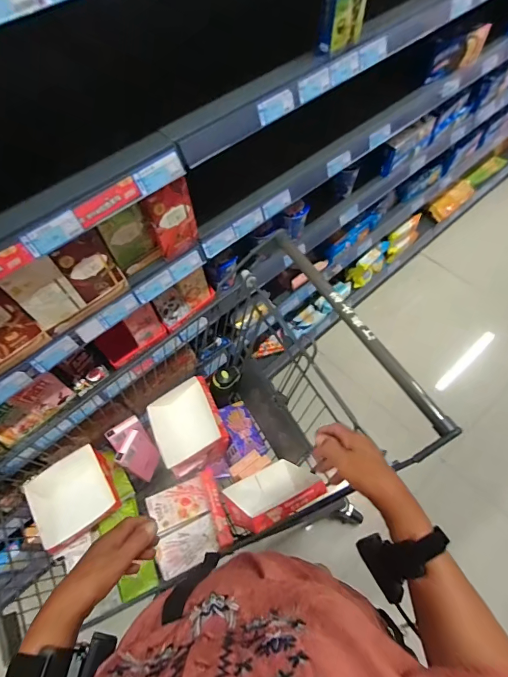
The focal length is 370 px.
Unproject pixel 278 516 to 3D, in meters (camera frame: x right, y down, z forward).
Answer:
(0.046, 0.334, 0.694)

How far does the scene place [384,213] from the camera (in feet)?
4.62

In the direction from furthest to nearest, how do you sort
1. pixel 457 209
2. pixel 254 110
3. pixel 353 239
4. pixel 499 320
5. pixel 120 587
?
pixel 499 320 > pixel 457 209 > pixel 353 239 > pixel 120 587 > pixel 254 110

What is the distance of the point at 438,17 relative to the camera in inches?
32.07

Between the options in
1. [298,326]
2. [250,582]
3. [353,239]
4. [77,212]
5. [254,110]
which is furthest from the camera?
[298,326]

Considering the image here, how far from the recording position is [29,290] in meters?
0.60

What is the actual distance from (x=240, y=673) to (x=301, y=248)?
0.97 meters

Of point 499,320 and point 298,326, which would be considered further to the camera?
point 499,320

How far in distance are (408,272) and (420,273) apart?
0.07 m

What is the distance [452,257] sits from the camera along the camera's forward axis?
2.22m

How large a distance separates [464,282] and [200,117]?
2070 mm

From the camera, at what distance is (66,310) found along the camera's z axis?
0.67 metres

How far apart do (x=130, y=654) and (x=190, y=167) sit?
63.9cm

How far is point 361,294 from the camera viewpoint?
1593 mm

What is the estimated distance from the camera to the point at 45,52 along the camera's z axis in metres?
0.72

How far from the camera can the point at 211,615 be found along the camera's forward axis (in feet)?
1.13

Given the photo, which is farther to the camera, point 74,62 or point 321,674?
point 74,62

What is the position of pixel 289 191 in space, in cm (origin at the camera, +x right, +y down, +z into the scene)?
(8.3, -34.3, 86.7)

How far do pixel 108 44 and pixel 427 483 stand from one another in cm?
167.2

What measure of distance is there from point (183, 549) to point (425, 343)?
2016 mm

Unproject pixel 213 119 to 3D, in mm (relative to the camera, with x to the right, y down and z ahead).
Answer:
(-67, -366, 619)

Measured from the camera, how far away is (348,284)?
5.035ft

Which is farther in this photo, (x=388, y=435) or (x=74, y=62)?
(x=388, y=435)
